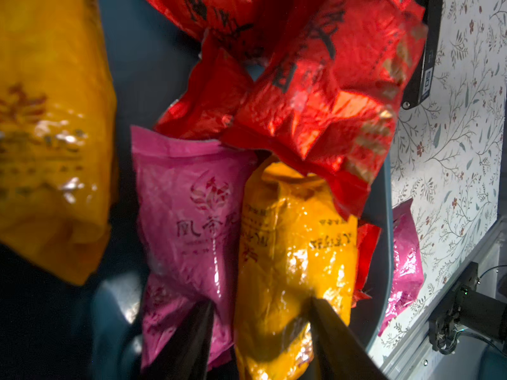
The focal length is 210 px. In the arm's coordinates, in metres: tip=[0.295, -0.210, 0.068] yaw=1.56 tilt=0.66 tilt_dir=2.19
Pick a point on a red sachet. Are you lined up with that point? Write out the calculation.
Red sachet: at (318, 111)
Where the gripper would land if lowered straight down: (258, 310)
Gap right in the image ≈ 0.007 m
Gap up in the image ≈ 0.076 m
Image right, in the arm's axes = (cos(yaw), sin(yaw)) = (cos(1.56), sin(1.56)) = (0.011, 1.000)
Image up, in the arm's axes = (-sin(yaw), cos(yaw)) = (-1.000, 0.011)
Move = gap right * image right + gap up * image up = 0.007 * (0.011, 1.000) + 0.076 * (-1.000, 0.011) = (-0.076, 0.008) m
Goal = tip + move = (0.295, -0.210) + (-0.076, 0.008) = (0.219, -0.202) m
Length of the move = sqrt((-0.076)^2 + 0.008^2) = 0.076 m
Lined up (within 0.02 m)? 0.076 >= 0.02, so no
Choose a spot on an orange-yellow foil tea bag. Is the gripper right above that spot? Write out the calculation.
Orange-yellow foil tea bag: at (297, 240)
Where the gripper would land if lowered straight down: (258, 310)
Gap right in the image ≈ 0.007 m
Gap up in the image ≈ 0.033 m
Image right, in the arm's axes = (cos(yaw), sin(yaw)) = (cos(1.56), sin(1.56)) = (0.011, 1.000)
Image up, in the arm's axes = (-sin(yaw), cos(yaw)) = (-1.000, 0.011)
Move = gap right * image right + gap up * image up = 0.007 * (0.011, 1.000) + 0.033 * (-1.000, 0.011) = (-0.033, 0.007) m
Goal = tip + move = (0.295, -0.210) + (-0.033, 0.007) = (0.262, -0.203) m
Length of the move = sqrt((-0.033)^2 + 0.007^2) = 0.034 m
Lined up (within 0.02 m)? 0.034 >= 0.02, so no
